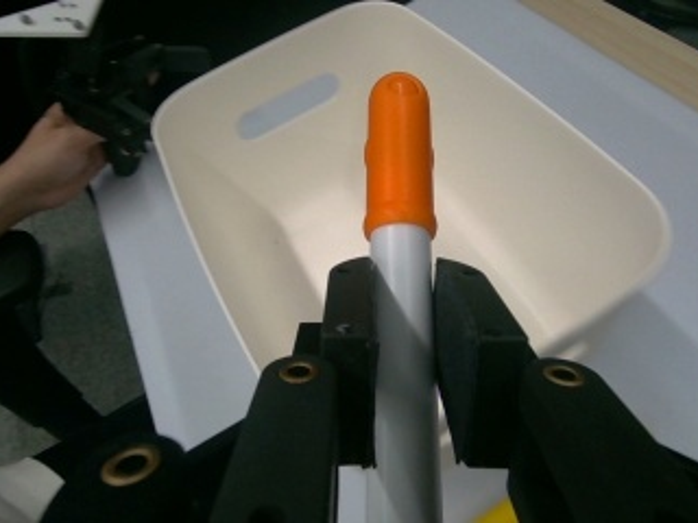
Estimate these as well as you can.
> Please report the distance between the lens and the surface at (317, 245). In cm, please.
around 39.6 centimetres
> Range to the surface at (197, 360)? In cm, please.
around 36.8 centimetres
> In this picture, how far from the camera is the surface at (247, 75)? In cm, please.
around 31.8 centimetres
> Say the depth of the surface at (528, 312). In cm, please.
around 32.4 centimetres
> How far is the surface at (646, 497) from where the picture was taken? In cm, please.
around 4.6 centimetres
